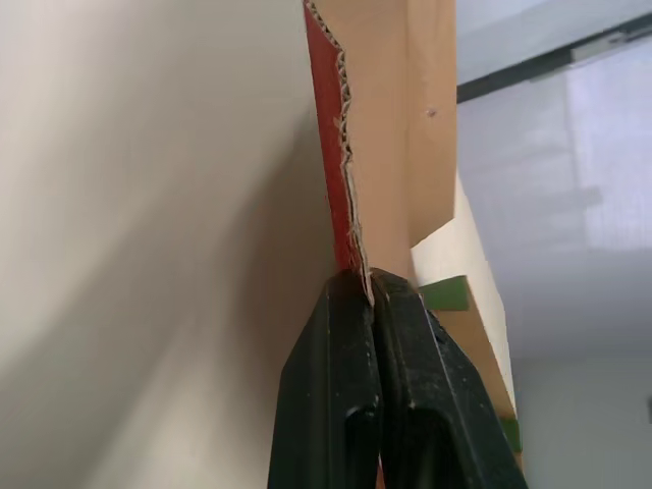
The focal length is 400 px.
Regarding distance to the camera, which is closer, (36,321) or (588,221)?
(36,321)

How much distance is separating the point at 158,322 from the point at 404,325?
8.4cm

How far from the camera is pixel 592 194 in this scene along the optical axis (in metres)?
0.894

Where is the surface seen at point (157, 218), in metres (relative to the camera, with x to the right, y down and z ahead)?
(-0.055, -0.009, 0.131)

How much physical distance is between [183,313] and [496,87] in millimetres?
862

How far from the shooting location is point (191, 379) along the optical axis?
12.6 centimetres

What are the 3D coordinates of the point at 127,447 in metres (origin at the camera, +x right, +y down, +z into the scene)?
(-0.053, 0.054, 0.106)

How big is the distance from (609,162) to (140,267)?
3.297 feet

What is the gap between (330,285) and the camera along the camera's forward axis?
0.078 metres

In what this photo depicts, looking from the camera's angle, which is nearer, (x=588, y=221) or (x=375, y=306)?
(x=375, y=306)

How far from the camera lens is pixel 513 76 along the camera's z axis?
795mm

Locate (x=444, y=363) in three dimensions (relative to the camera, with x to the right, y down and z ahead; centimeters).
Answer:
(1.9, 1.9, 6.3)

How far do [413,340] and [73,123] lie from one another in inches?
4.40

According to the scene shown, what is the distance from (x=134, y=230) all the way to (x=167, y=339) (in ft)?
0.115

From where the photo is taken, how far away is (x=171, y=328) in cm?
12.5

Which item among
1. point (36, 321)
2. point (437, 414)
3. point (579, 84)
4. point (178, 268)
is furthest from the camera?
point (579, 84)

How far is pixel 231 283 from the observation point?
153 mm

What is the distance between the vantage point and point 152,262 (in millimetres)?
125

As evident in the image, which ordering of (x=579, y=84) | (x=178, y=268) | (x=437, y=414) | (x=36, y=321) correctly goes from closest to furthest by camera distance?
(x=437, y=414)
(x=36, y=321)
(x=178, y=268)
(x=579, y=84)

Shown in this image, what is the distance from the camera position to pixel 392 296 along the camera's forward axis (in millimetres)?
74

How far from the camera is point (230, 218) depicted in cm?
16.2

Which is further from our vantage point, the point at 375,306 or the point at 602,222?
the point at 602,222

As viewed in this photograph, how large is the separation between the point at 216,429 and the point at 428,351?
9.5 cm
